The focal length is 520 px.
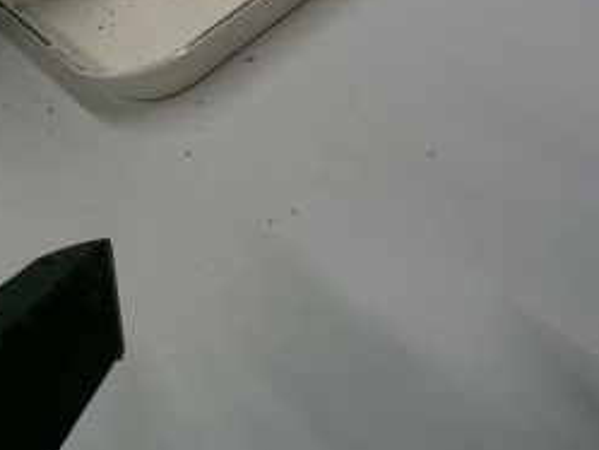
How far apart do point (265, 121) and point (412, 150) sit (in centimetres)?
5.0

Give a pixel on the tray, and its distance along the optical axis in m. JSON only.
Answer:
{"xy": [208, 37], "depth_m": 0.174}

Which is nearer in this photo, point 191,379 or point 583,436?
point 583,436

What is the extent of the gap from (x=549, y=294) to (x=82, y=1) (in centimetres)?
22.3

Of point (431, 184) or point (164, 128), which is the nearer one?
point (431, 184)

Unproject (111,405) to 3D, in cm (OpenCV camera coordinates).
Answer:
(-4.6, 4.4, 13.0)

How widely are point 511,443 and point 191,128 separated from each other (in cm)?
13.2

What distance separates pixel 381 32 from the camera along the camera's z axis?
0.185m

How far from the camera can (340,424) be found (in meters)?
0.116

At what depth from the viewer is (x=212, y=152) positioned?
0.556 feet

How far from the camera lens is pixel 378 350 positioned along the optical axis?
123 millimetres

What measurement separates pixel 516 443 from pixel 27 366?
0.302 ft

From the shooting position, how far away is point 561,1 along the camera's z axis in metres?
0.175

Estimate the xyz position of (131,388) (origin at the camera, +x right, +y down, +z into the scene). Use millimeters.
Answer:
(-41, 40, 131)

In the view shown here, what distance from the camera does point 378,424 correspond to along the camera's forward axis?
0.114 meters

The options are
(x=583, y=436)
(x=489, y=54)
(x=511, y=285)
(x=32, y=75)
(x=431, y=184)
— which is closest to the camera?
(x=583, y=436)

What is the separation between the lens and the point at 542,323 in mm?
118

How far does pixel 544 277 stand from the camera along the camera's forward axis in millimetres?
124
